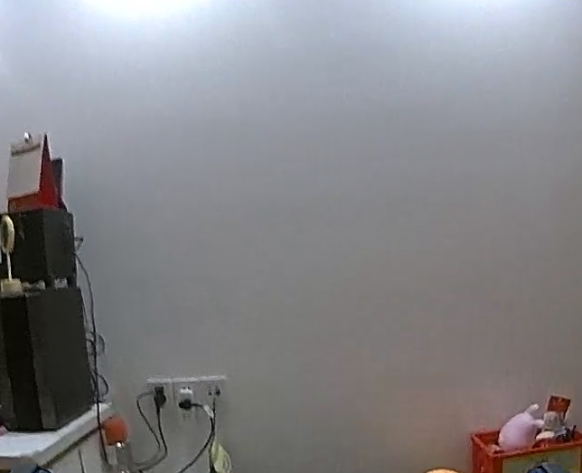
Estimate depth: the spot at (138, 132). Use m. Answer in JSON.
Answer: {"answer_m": 1.666}
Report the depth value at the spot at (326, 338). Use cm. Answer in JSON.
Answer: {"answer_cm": 159.5}
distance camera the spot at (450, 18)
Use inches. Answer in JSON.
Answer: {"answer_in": 65.7}
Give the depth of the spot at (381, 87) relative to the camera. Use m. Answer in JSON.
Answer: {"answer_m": 1.653}
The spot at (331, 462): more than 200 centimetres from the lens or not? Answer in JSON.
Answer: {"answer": false}
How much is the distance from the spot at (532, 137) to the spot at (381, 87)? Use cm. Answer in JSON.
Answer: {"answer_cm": 50.1}
